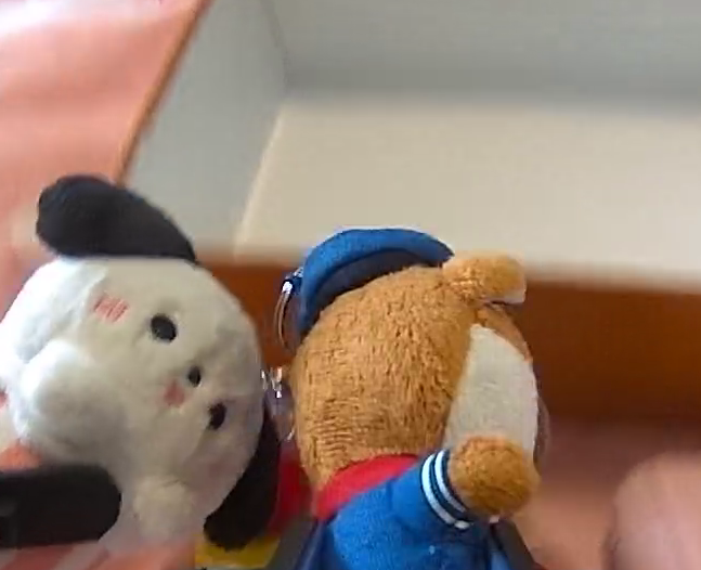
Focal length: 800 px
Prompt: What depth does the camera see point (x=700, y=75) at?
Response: about 41.1 centimeters

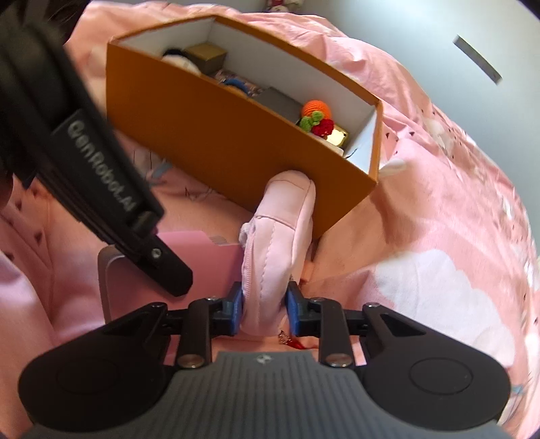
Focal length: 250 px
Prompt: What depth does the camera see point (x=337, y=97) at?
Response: about 33.4 centimeters

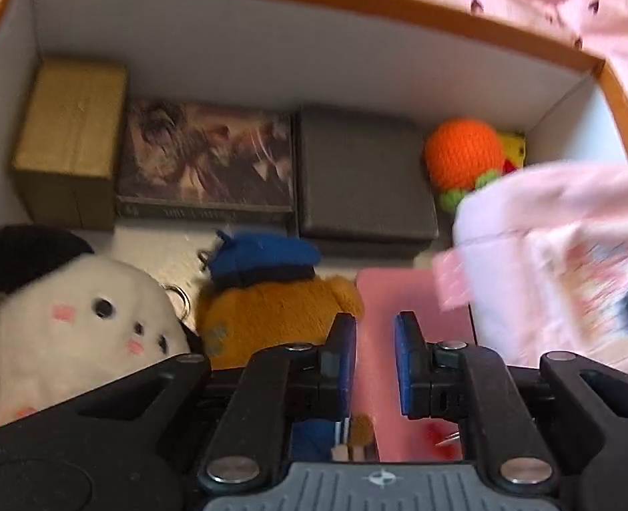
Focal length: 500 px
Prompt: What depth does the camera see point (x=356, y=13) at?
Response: about 19.4 centimeters

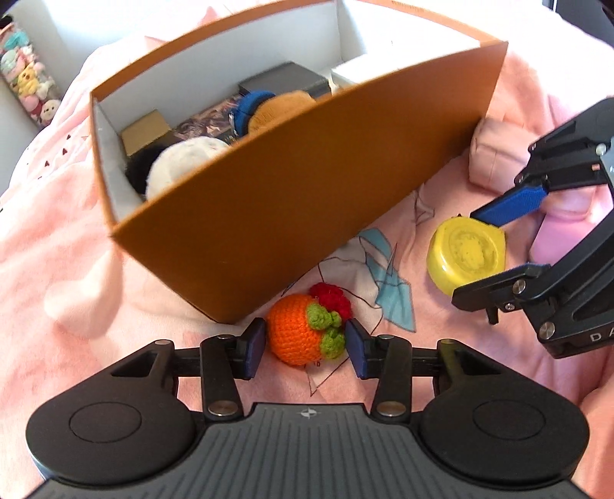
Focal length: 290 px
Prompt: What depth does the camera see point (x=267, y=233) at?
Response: about 12.9 centimeters

